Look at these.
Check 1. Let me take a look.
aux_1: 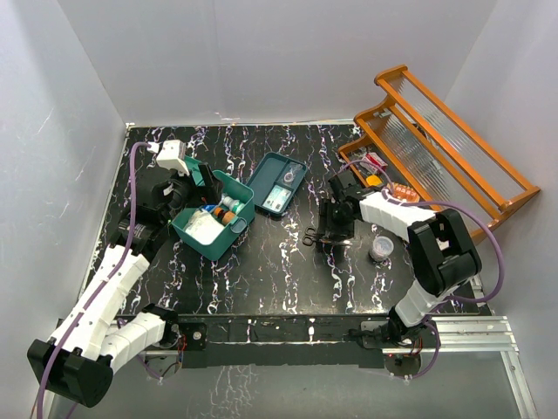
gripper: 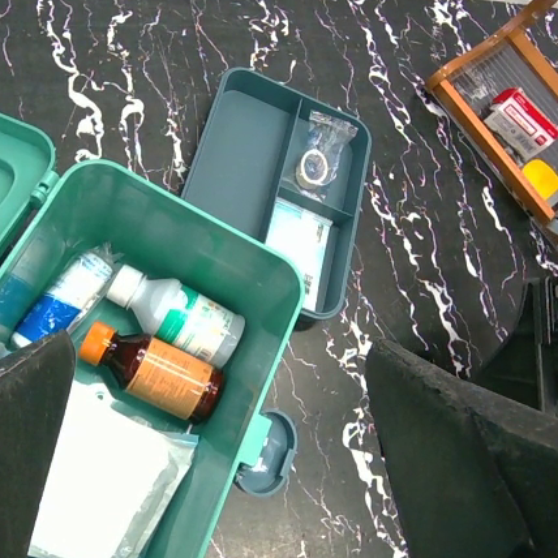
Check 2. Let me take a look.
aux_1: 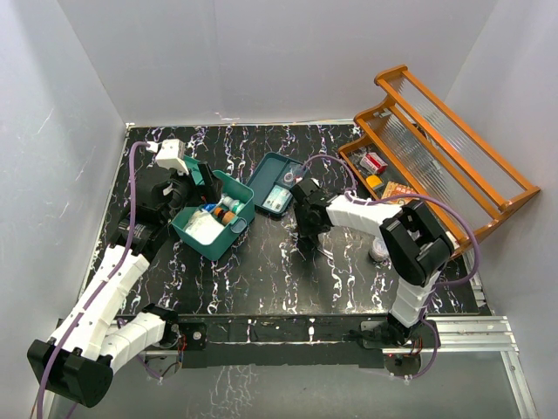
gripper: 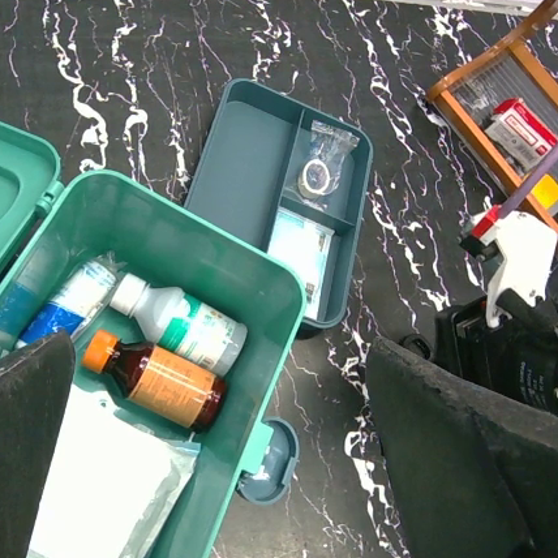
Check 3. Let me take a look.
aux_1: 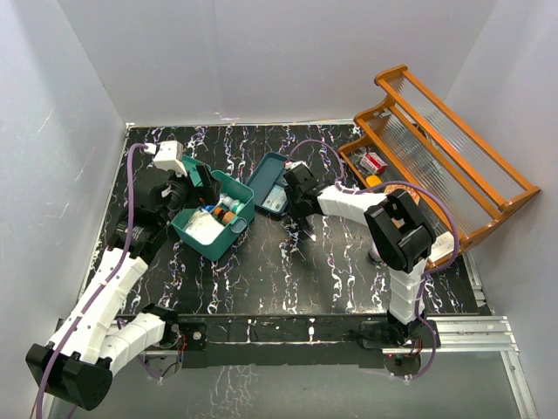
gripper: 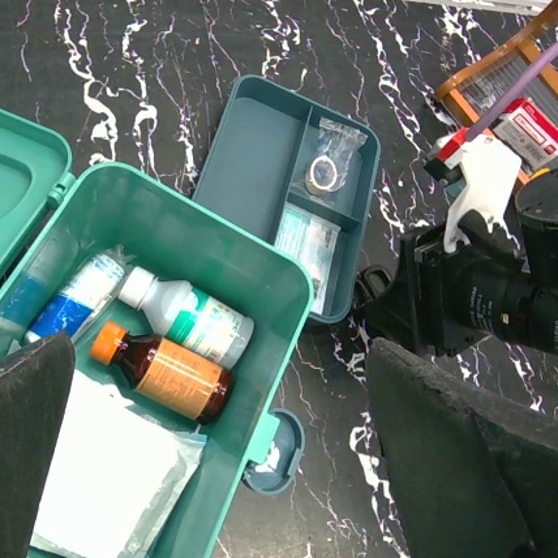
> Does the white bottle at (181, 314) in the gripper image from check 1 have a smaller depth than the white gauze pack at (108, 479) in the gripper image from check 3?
nope
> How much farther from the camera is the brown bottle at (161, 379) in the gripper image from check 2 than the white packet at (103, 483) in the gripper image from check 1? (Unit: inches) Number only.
2.3
